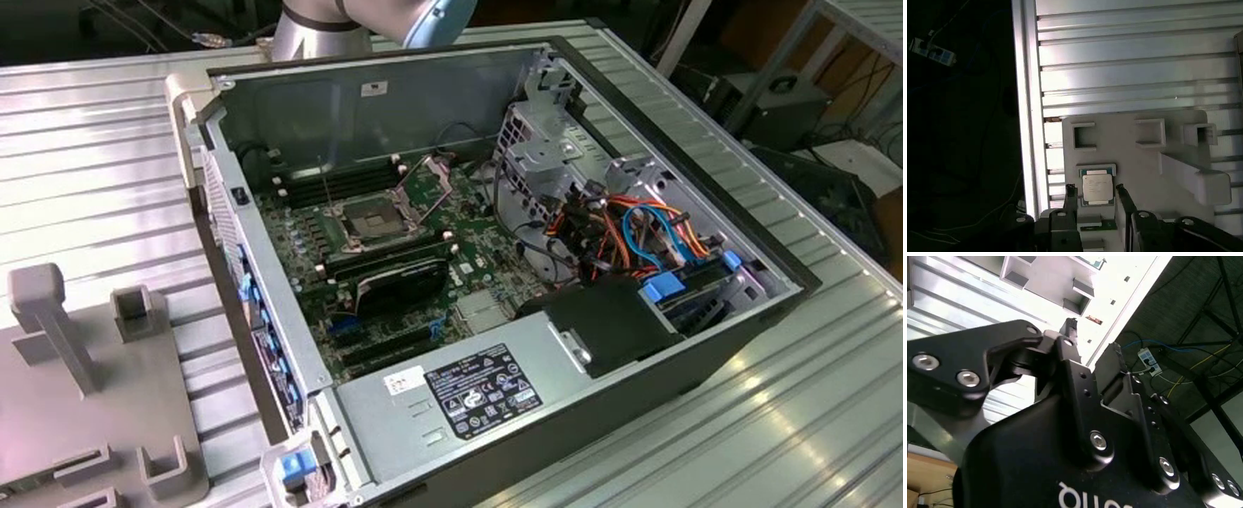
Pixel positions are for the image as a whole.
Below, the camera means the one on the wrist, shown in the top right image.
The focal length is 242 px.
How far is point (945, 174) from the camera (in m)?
1.194
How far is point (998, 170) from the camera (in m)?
1.189
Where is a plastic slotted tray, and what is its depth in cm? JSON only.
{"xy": [1120, 143], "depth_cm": 35.7}
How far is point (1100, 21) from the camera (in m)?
0.369
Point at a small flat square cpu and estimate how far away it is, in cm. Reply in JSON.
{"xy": [1098, 190], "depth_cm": 34.2}
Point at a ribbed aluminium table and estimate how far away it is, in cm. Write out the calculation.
Pixel: (1126, 52)
Opposite edges: (1019, 100), (1242, 100)
Apparent span = 1242 - 1019 = 223 px
Actual span: about 33.6 cm
Depth = focal length * actual span / apparent span = 242 * 33.6 / 223 = 36.5 cm
